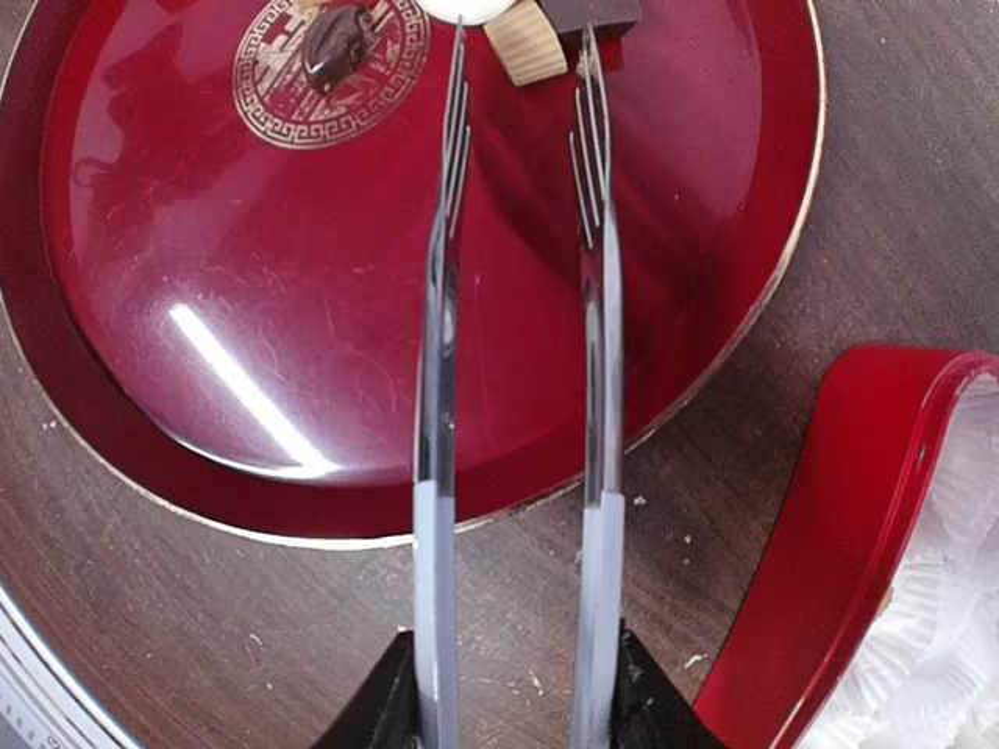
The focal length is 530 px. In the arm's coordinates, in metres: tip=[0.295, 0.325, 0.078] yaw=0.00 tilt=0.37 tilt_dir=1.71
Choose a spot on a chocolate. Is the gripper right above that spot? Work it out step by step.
Chocolate: pixel (334, 47)
Going straight down, the gripper lands at: (526, 539)
Gap right in the picture ≈ -0.054 m
Gap up in the picture ≈ 0.151 m
Picture right, in the arm's axes = (cos(yaw), sin(yaw)) = (cos(0.00), sin(0.00)) = (1.000, 0.000)
Picture up, in the arm's axes = (-sin(yaw), cos(yaw)) = (0.000, 1.000)
Move = gap right × picture right + gap up × picture up = -0.054 × (1.000, 0.000) + 0.151 × (0.000, 1.000) = (-0.054, 0.151) m
New position = tip + move = (0.295, 0.325) + (-0.054, 0.151) = (0.241, 0.476) m
Distance to move = √((-0.054)² + 0.151²) = 0.160 m
Lined up (within 0.02 m)? 0.160 ≥ 0.02, so no
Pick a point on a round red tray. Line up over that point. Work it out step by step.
Round red tray: pixel (213, 269)
Going straight down, the gripper lands at: (526, 539)
Gap right in the picture ≈ -0.100 m
Gap up in the picture ≈ 0.087 m
Picture right, in the arm's axes = (cos(yaw), sin(yaw)) = (cos(0.00), sin(0.00)) = (1.000, 0.000)
Picture up, in the arm's axes = (-sin(yaw), cos(yaw)) = (0.000, 1.000)
Move = gap right × picture right + gap up × picture up = -0.100 × (1.000, 0.000) + 0.087 × (0.000, 1.000) = (-0.100, 0.087) m
New position = tip + move = (0.295, 0.325) + (-0.100, 0.087) = (0.195, 0.412) m
Distance to move = √((-0.100)² + 0.087²) = 0.133 m
Lined up before the move (within 0.02 m)? 0.133 ≥ 0.02, so no
